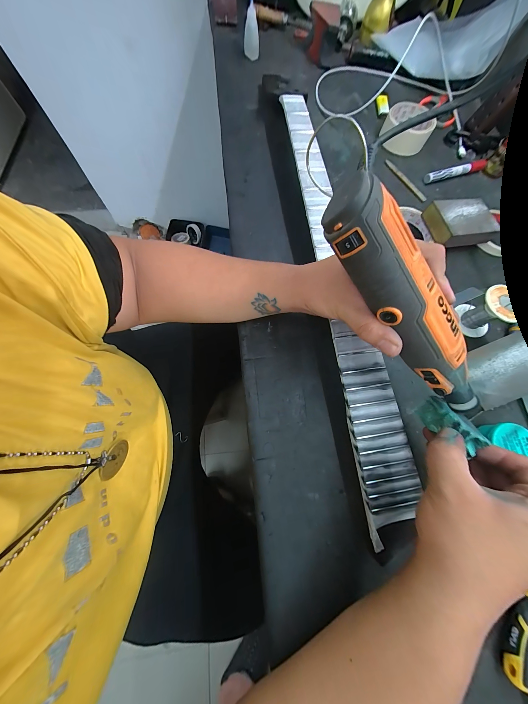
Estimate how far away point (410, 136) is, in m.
0.42
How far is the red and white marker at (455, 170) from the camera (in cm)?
42.6
